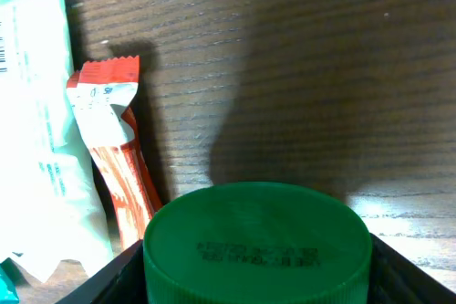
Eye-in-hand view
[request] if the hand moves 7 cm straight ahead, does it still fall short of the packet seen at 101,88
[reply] No.
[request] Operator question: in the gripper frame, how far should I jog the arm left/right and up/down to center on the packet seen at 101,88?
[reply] 54 mm to the left / 49 mm up.
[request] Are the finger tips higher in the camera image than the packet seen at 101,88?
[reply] No.
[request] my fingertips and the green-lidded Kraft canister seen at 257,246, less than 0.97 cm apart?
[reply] No.
